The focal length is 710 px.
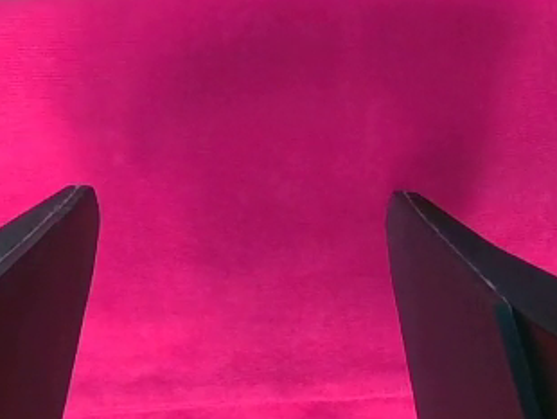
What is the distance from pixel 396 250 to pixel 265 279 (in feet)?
0.126

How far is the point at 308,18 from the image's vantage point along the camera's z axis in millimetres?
145

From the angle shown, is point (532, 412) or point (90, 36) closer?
point (532, 412)

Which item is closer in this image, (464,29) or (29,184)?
(464,29)

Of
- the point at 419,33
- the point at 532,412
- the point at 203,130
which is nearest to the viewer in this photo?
the point at 532,412

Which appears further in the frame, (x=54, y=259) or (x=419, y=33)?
(x=419, y=33)

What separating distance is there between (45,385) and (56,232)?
0.99 inches

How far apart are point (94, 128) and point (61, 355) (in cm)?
6.0

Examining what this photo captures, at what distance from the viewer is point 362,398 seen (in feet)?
0.590

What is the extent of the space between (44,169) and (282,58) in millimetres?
68

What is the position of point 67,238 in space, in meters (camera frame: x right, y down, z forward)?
(-0.038, 0.005, 0.127)

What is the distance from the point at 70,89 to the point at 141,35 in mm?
24

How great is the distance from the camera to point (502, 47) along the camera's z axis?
138 mm

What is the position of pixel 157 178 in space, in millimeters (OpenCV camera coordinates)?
(-29, -8, 169)

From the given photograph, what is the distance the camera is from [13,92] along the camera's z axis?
169 mm

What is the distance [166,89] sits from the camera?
6.29 inches

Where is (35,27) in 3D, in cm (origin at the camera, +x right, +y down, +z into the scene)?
(-5.8, -4.3, 16.2)

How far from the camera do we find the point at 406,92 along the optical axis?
148 millimetres

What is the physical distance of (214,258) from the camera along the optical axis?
0.174m

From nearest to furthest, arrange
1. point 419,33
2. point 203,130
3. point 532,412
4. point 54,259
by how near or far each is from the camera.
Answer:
point 532,412 < point 54,259 < point 419,33 < point 203,130

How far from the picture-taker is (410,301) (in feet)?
0.445

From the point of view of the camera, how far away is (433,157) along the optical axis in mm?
154

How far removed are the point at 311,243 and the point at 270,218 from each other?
11mm
